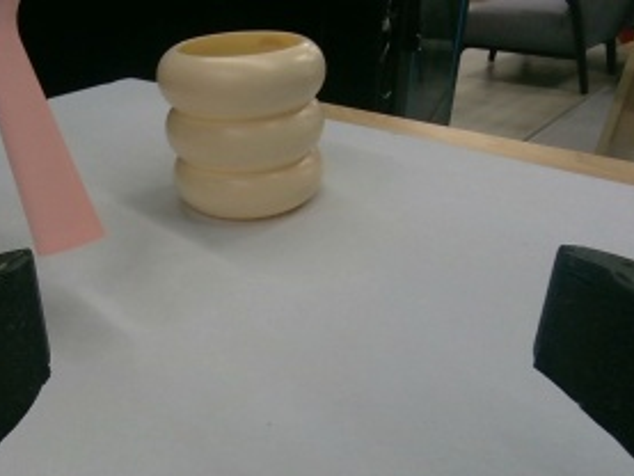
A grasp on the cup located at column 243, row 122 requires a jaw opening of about 9.8 cm.
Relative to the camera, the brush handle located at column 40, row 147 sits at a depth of 21.4 cm.
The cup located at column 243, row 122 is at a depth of 28.8 cm.
